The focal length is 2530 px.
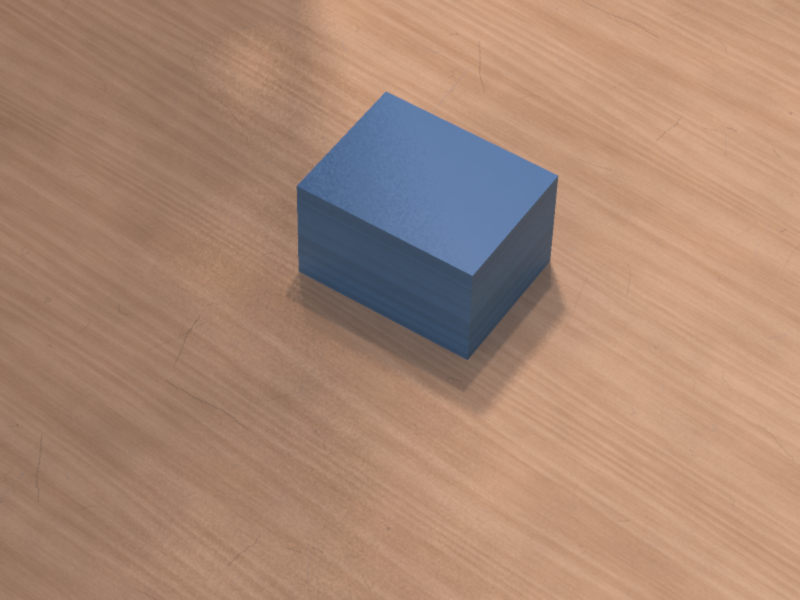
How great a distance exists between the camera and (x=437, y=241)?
0.673m

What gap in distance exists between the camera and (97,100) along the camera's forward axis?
75.4cm

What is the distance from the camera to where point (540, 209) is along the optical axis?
689 millimetres

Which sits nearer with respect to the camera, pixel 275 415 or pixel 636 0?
pixel 275 415

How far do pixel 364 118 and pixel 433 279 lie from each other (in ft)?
0.179

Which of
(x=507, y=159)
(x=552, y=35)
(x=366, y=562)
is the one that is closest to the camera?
(x=366, y=562)

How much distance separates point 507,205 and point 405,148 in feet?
0.113

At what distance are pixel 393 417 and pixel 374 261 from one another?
4.3 centimetres

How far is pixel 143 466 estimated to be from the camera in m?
0.669

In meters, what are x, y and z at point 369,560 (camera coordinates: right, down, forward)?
(-0.008, 0.067, 0.651)

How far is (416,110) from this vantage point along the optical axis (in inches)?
27.71

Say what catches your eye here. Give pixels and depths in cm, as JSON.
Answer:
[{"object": "block", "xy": [426, 224], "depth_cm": 67.7}]

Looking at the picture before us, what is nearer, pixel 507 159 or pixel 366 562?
pixel 366 562

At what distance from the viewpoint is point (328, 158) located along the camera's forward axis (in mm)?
692

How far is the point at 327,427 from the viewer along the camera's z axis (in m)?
0.678

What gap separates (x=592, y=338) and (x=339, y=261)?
0.073 meters

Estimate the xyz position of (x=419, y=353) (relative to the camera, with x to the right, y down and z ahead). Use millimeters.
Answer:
(5, 15, 694)

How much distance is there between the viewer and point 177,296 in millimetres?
706
